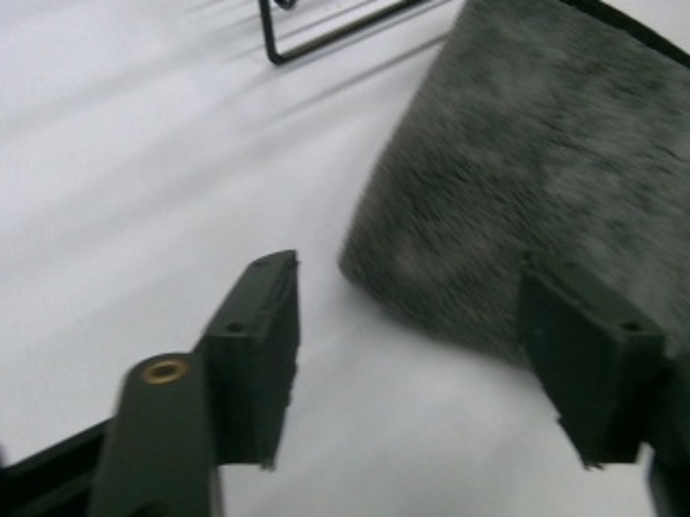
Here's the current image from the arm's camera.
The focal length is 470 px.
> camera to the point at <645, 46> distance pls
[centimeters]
It's about 19.8 centimeters away.
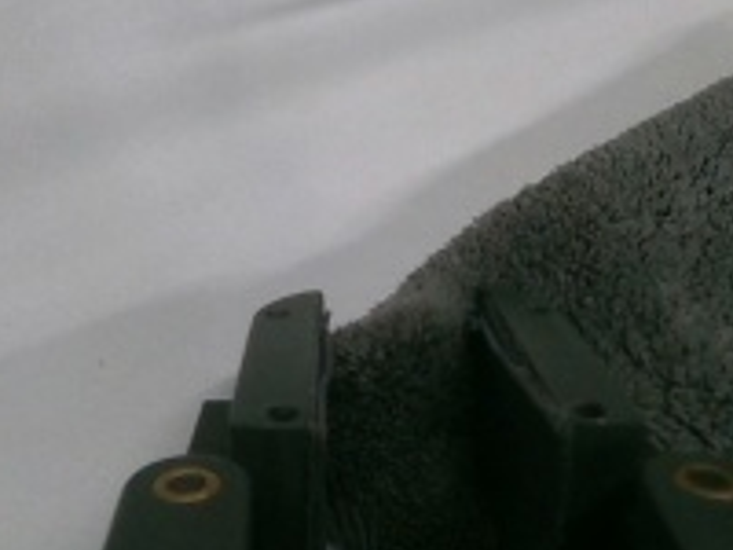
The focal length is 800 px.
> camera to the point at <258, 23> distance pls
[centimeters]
It's about 13.8 centimeters away.
